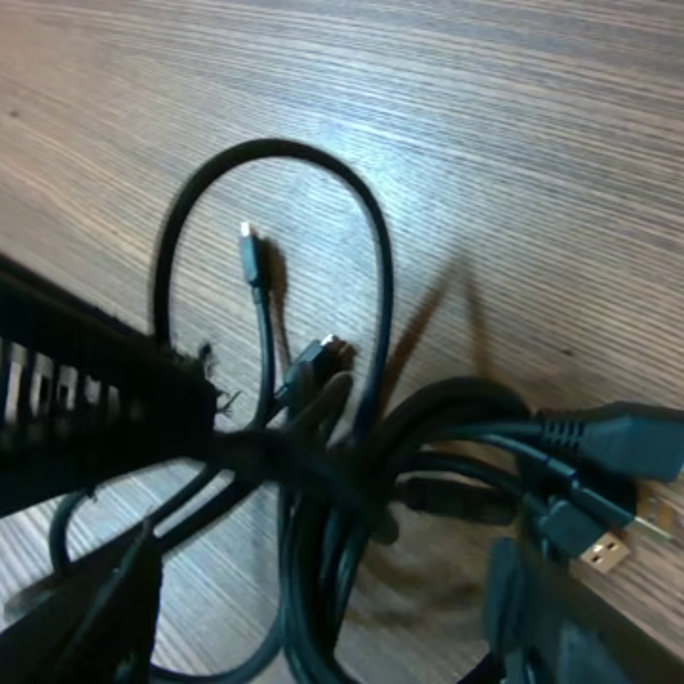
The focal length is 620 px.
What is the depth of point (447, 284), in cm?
22.7
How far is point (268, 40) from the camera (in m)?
0.289
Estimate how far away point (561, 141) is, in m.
0.215
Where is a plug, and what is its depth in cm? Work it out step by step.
Location: (645, 443)
Edge pixels: (621, 475), (631, 404)
Span in the image = sqrt((631 - 621)**2 + (475 - 404)**2) = 72 px
True span ~ 2.1 cm
Depth = focal length * true span / span in the image = 620 * 2.1 / 72 = 18.1 cm
